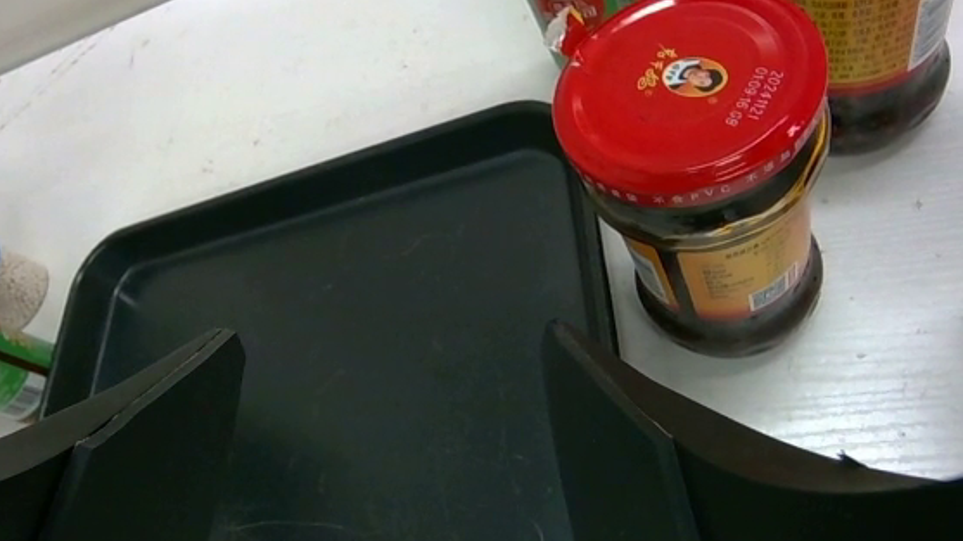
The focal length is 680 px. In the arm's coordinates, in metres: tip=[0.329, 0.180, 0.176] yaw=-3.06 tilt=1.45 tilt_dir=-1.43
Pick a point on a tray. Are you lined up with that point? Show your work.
Tray: pixel (388, 282)
Spot straight below the gripper: (588, 490)
Offset right in the picture ~ -0.087 m
Offset up in the picture ~ 0.115 m
Picture right, in the arm's axes = (cos(yaw), sin(yaw)) = (cos(-3.06), sin(-3.06)) = (-0.997, -0.082)
Picture up, in the arm's axes = (-sin(yaw), cos(yaw)) = (0.082, -0.997)
Move = offset right * picture right + offset up * picture up = -0.087 * (-0.997, -0.082) + 0.115 * (0.082, -0.997) = (0.096, -0.108) m
New position = tip + move = (0.329, 0.180) + (0.096, -0.108) = (0.425, 0.072) m
Length of the move = sqrt(0.096**2 + (-0.108)**2) = 0.144 m
Lined up (within 0.02 m)? 0.144 >= 0.02, so no
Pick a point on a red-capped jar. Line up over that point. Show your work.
Red-capped jar: pixel (692, 109)
Spot straight below the gripper: (588, 490)
Offset right in the picture ~ 0.072 m
Offset up in the picture ~ 0.054 m
Picture right, in the arm's axes = (cos(yaw), sin(yaw)) = (cos(-3.06), sin(-3.06)) = (-0.997, -0.082)
Picture up, in the arm's axes = (-sin(yaw), cos(yaw)) = (0.082, -0.997)
Move = offset right * picture right + offset up * picture up = 0.072 * (-0.997, -0.082) + 0.054 * (0.082, -0.997) = (-0.067, -0.060) m
New position = tip + move = (0.329, 0.180) + (-0.067, -0.060) = (0.262, 0.120) m
Length of the move = sqrt((-0.067)**2 + (-0.060)**2) = 0.090 m
Lined up already (within 0.02 m)? 0.090 >= 0.02, so no
